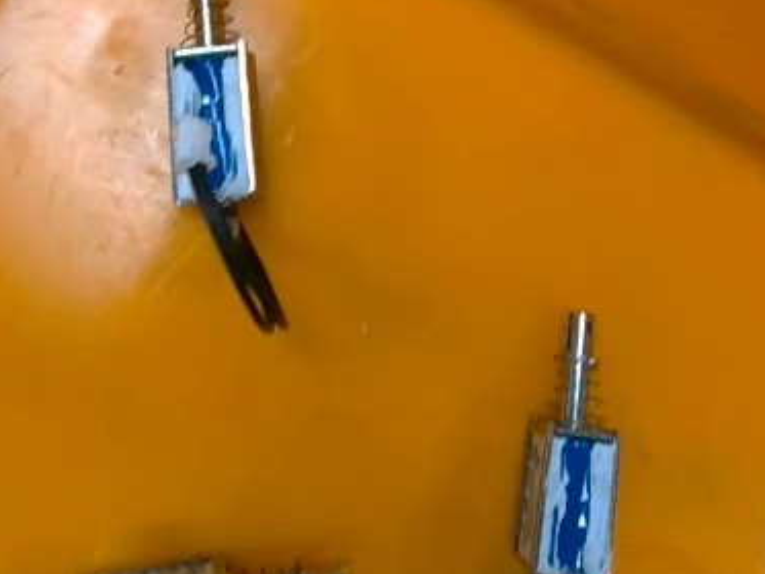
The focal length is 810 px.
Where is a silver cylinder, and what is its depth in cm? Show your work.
Position in the image: (579, 326)
Endpoints: (574, 429), (581, 313)
Apparent size = sqrt((581 - 574)^2 + (429 - 313)^2) = 116 px
True size: about 2.4 cm
Depth = focal length * true size / apparent size = 810 * 2.4 / 116 = 16.8 cm
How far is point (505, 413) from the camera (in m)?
0.172
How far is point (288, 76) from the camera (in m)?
0.169
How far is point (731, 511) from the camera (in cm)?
17.6
